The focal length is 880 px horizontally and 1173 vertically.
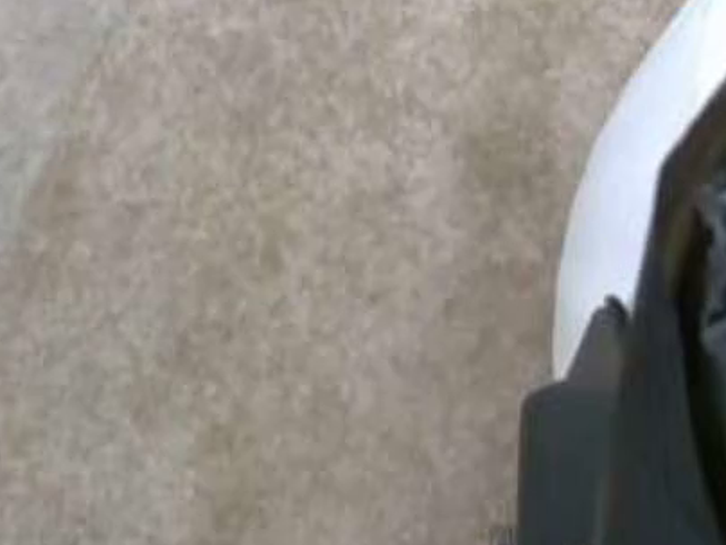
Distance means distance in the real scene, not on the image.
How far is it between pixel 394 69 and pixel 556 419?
30.0 cm

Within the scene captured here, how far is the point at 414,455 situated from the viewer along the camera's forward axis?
1.107 feet

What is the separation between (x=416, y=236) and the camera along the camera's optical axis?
1.253 feet

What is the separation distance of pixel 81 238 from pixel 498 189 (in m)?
0.171

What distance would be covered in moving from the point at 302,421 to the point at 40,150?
14.6cm

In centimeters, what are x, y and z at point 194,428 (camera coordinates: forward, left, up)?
(34.6, 6.0, -4.4)

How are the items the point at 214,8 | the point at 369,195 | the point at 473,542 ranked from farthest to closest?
the point at 214,8 > the point at 369,195 > the point at 473,542

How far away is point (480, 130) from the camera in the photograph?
15.99 inches

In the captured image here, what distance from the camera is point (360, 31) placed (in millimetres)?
433

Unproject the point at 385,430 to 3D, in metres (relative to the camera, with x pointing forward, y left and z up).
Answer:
(0.343, -0.009, -0.046)

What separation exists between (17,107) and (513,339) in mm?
222

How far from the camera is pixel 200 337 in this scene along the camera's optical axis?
363 millimetres

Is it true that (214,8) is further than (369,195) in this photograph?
Yes

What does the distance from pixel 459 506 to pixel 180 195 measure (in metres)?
0.155

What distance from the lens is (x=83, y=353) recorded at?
0.362 meters

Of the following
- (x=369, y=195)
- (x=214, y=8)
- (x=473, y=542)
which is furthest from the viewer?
(x=214, y=8)

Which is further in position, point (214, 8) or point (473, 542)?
point (214, 8)

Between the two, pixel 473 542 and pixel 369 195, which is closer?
pixel 473 542

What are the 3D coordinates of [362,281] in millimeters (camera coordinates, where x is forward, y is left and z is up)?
(373, -1, -3)

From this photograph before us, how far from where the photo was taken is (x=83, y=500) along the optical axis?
1.103 feet

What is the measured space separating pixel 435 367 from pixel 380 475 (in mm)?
41

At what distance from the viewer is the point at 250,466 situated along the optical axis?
339 millimetres

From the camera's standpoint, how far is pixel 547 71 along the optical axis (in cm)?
42.1
